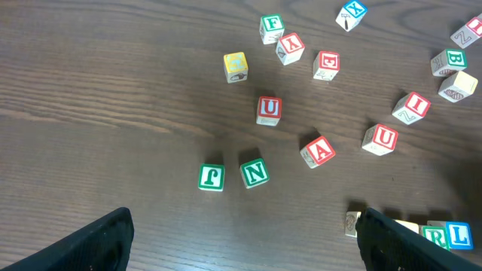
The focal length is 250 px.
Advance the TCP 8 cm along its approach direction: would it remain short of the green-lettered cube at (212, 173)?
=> Yes.
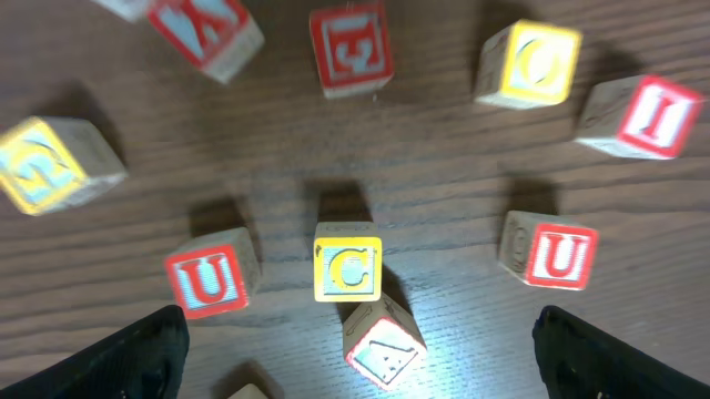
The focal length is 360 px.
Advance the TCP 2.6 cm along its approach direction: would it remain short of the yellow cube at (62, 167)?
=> Yes.
